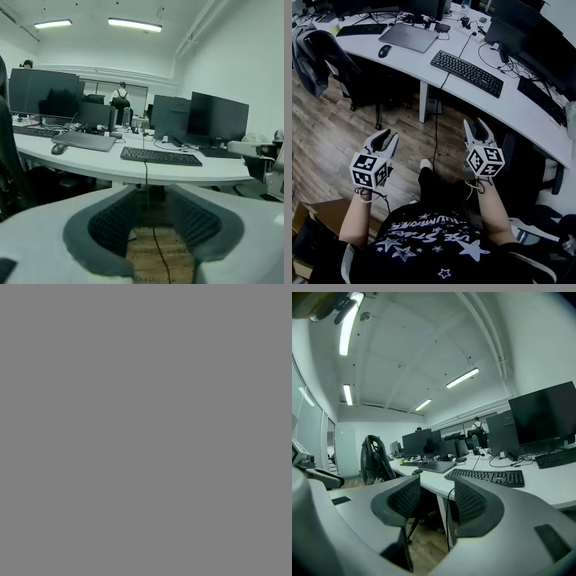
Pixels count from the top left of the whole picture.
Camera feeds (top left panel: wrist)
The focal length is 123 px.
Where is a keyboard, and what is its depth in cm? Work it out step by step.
Pixel: (161, 156)
Endpoints: (121, 152), (200, 162)
Size in the image = √((200 - 121)² + (162 - 152)²) = 80 px
Real size ≈ 44.0 cm
Distance from the camera = focal length · real size / size in the image = 123 · 44.0 / 80 = 67.7 cm
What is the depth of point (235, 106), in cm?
100.8
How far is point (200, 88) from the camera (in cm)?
263.9
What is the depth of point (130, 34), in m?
3.169
